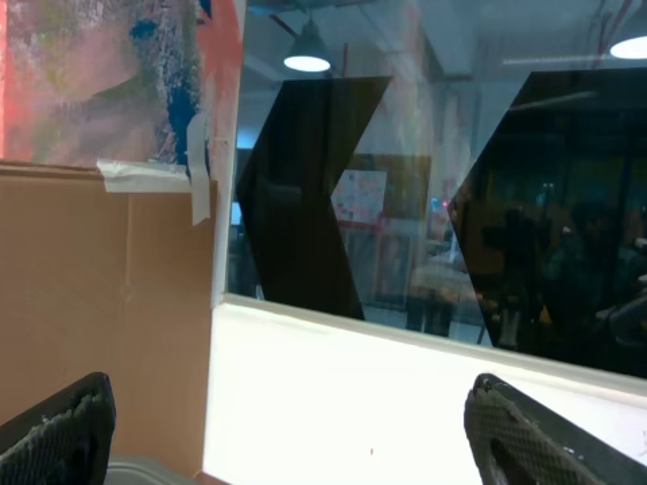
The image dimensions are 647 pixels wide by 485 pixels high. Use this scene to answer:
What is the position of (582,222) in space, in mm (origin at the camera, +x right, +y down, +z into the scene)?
(366, -28, 649)

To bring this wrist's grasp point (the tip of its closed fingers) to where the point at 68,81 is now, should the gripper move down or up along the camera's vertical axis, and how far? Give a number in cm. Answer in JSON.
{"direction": "up", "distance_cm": 23.9}

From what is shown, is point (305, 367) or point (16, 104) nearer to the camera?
point (16, 104)

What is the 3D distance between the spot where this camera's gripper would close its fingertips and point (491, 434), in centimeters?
4.2

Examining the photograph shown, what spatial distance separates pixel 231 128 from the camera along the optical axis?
844 millimetres

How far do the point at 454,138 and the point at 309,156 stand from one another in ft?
0.835

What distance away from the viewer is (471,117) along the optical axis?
696 millimetres

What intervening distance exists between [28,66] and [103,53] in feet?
0.359

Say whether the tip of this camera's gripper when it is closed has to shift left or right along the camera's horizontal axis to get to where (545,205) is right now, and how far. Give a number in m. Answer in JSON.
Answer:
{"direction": "right", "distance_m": 0.331}

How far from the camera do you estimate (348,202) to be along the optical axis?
30.93 inches

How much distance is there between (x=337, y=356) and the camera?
77.7 cm

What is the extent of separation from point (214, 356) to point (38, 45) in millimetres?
618

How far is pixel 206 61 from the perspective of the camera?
0.756 metres

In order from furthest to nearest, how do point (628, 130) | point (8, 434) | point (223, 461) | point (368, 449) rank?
point (223, 461) > point (368, 449) > point (628, 130) > point (8, 434)

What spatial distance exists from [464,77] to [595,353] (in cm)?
45.0

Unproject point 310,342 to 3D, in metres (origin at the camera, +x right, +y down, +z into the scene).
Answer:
(-0.025, 0.182, 0.797)

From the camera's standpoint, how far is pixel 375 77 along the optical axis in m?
0.752

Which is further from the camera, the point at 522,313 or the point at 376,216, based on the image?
the point at 376,216

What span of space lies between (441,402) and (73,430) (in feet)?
2.327

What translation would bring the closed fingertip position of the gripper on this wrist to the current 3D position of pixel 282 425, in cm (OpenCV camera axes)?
(-7.0, 31.3, 73.1)

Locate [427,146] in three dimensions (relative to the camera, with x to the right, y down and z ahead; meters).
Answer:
(0.167, -0.156, 0.725)

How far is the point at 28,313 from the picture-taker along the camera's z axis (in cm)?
50.8

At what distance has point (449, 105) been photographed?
2.323 ft

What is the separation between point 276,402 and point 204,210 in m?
0.387

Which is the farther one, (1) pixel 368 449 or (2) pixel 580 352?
(1) pixel 368 449

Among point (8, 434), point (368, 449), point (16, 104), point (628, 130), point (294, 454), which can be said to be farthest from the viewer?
point (294, 454)

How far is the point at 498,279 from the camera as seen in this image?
2.286 feet
